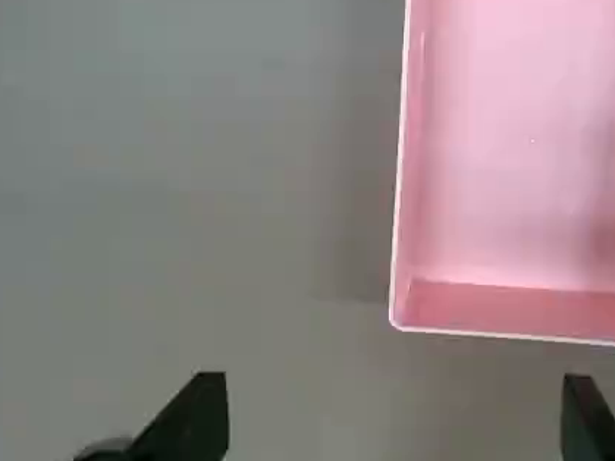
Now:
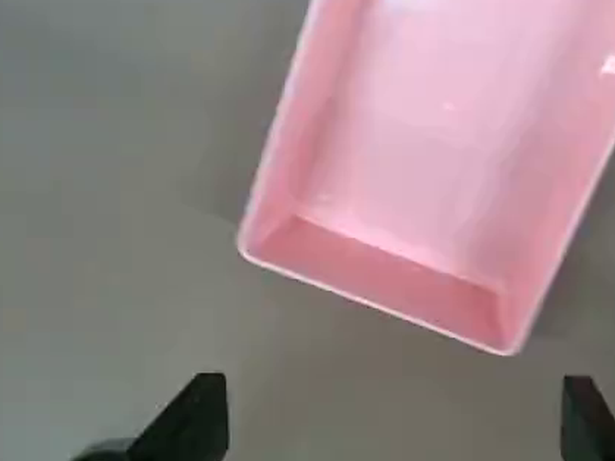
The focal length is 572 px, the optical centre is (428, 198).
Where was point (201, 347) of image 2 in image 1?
[362, 424]
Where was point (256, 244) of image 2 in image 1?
[400, 312]
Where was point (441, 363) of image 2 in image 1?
[587, 374]
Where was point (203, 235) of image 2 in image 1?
[338, 321]
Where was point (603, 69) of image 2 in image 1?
out of view
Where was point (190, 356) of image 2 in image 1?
[353, 436]
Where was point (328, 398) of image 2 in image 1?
[491, 438]
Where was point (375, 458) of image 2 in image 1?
out of view
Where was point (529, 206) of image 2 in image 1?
out of view
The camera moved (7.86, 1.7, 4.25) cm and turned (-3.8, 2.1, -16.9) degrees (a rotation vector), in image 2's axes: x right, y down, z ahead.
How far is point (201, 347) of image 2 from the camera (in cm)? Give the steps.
Match in image 1: (362, 424)
Lens distortion: small
Without the rotation = (362, 424) rotated by (3.8, -2.1, 16.9) degrees = (286, 352)
Shift in x = 286 - 201 = 85 px
Pixels from centre = 286 - 428 = -142 px
Depth = (focal length × move right - pixels from centre × move ahead) / shift = (572 × 7.86 - (-142) × 4.25) / 85 = (4495.92 - (-603.5)) / 85 = 5099.42 / 85 = 60.0 cm
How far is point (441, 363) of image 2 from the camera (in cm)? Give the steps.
Match in image 1: (587, 374)
Lens distortion: small
Without the rotation = (587, 374) rotated by (3.8, -2.1, 16.9) degrees = (511, 367)
Shift in x = 511 - 441 = 70 px
Pixels from centre = 511 - 428 = 83 px
Depth = (focal length × move right - pixels from centre × move ahead) / shift = (572 × 7.86 - 83 × 4.25) / 70 = (4495.92 - 352.75) / 70 = 4143.17 / 70 = 59.2 cm
